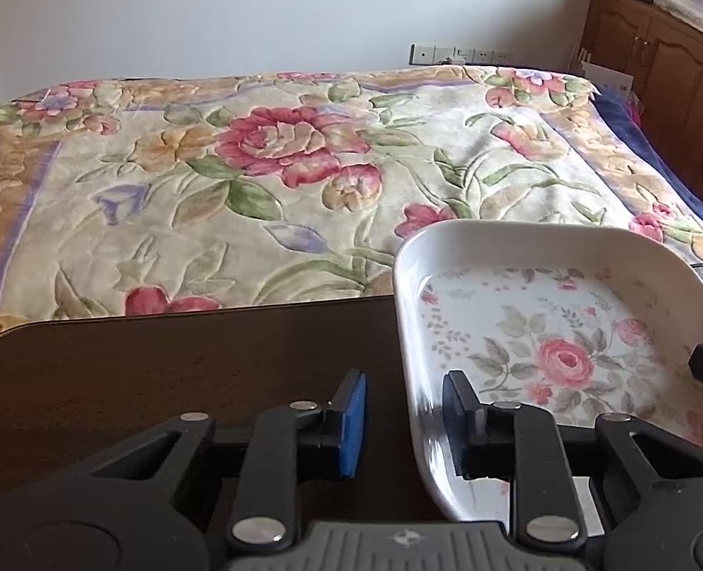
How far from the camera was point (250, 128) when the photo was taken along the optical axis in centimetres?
88.2

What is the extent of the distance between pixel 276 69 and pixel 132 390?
1795 mm

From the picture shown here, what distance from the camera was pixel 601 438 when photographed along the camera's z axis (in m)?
0.086

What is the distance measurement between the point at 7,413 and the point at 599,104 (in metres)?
1.271

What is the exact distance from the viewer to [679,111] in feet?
4.512

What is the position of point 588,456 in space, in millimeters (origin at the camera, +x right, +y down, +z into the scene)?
(47, 35, 88)

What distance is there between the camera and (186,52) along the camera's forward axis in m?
1.618

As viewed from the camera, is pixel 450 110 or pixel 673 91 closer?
pixel 450 110

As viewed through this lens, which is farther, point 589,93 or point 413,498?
point 589,93

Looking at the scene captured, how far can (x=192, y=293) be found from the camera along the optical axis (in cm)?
59.1

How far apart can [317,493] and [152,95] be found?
3.405 ft

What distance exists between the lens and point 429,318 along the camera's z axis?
0.200 meters

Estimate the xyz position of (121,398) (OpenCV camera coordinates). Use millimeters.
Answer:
(-86, 42, 169)

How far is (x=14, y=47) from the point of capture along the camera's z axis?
1405mm

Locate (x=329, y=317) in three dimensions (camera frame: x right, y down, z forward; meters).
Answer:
(-0.009, 0.013, 0.202)

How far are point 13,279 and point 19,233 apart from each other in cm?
9.1

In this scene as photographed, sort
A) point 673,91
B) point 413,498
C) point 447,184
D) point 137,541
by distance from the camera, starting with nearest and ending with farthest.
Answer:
point 137,541
point 413,498
point 447,184
point 673,91

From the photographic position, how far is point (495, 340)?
193mm

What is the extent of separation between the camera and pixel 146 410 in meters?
0.166

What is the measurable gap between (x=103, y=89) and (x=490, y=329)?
1.077 meters

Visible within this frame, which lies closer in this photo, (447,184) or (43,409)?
(43,409)

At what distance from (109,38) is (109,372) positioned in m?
1.801

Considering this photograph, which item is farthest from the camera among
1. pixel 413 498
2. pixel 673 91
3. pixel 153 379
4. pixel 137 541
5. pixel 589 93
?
pixel 673 91
